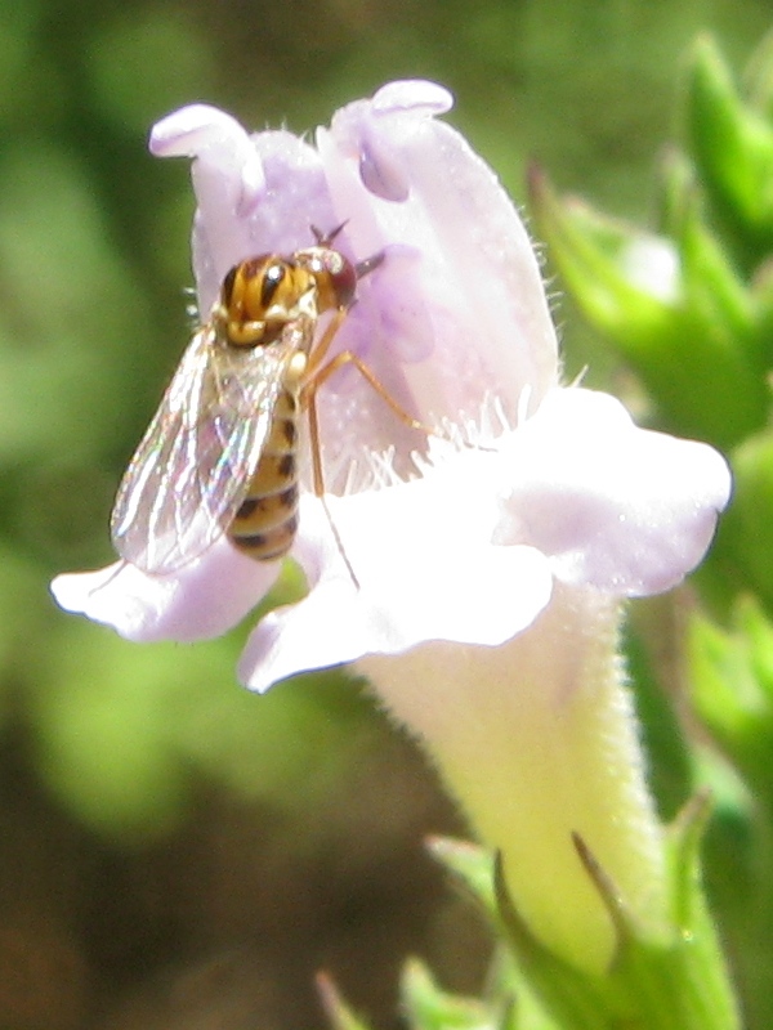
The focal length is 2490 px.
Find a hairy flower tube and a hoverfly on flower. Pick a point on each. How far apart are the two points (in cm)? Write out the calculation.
Hairy flower tube: at (439, 500), depth ≈ 6.7 cm
Hoverfly on flower: at (240, 413), depth ≈ 7.1 cm
Difference in the image plane ≈ 0.6 cm
Depth difference = 7.1 - 6.7 = 0.4 cm
Straight-line distance = sqrt(difference in the image plane^2 + depth difference^2) = sqrt(0.6^2 + 0.4^2) = 0.7 cm
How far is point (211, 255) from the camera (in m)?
0.073
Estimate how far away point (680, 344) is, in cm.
8.2
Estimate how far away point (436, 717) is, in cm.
7.1
